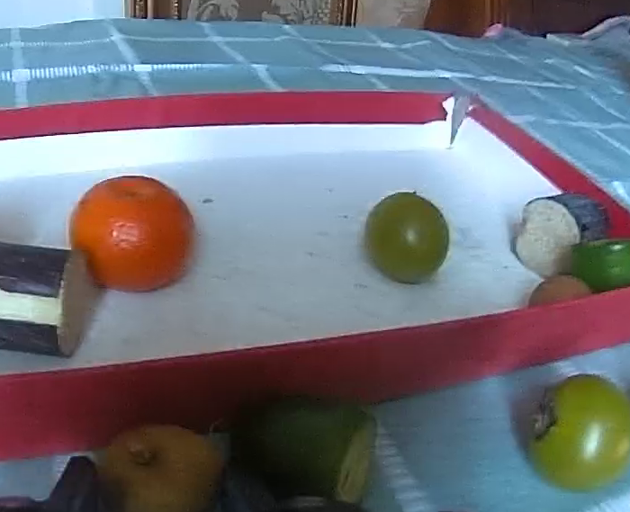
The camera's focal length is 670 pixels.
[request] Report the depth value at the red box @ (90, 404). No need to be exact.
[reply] 0.16 m.
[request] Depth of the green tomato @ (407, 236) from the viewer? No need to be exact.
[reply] 0.26 m.
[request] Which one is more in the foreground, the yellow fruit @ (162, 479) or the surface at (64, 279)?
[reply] The yellow fruit @ (162, 479).
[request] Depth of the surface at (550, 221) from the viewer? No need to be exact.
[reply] 0.28 m.
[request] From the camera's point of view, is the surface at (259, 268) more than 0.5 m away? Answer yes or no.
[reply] No.
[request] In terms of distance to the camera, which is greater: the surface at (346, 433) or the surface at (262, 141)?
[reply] The surface at (262, 141).
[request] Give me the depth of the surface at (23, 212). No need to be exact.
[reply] 0.27 m.
